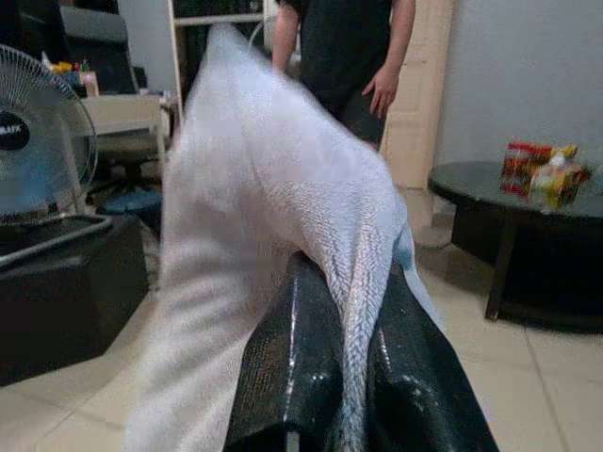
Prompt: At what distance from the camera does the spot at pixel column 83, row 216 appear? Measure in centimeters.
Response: 112.3 centimeters

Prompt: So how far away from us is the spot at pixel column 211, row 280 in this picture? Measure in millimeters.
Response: 124 millimeters

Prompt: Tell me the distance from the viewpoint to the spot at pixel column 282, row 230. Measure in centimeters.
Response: 9.5 centimeters

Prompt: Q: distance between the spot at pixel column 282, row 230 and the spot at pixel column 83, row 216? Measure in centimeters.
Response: 121.4 centimeters

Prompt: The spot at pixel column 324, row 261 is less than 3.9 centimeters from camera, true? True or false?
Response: false

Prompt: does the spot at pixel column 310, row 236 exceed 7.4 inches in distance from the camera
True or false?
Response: false

